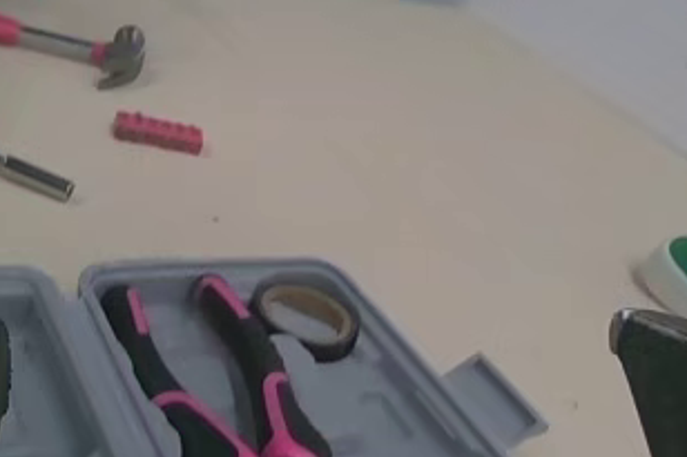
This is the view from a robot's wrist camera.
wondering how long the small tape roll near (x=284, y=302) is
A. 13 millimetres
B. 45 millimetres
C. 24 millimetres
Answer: B
